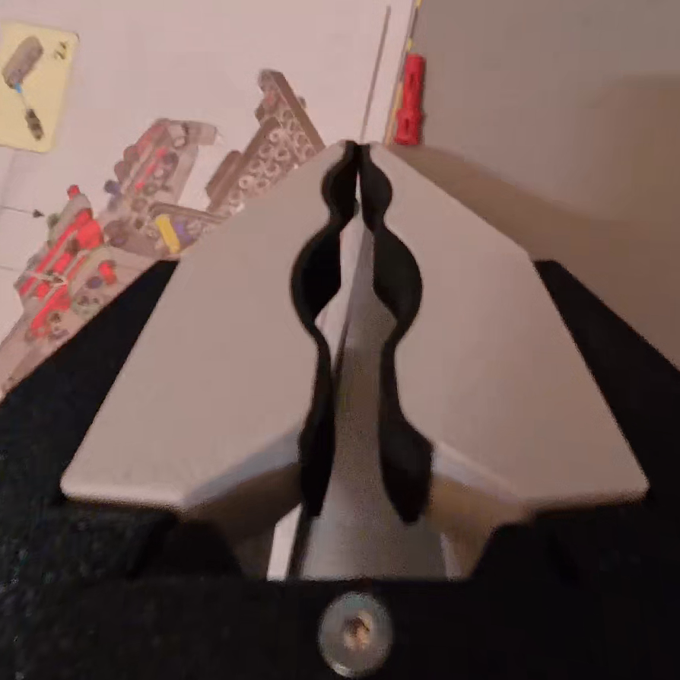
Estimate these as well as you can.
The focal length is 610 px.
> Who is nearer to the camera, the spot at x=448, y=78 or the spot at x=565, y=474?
the spot at x=565, y=474
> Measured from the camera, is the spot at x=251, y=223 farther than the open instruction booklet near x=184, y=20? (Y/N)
N
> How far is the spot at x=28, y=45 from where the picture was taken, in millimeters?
174 mm.
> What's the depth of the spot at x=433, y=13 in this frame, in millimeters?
Around 154 mm.
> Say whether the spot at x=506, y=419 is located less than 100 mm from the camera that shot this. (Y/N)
Y
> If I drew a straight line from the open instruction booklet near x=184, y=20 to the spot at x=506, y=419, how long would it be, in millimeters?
The distance is about 151 mm.
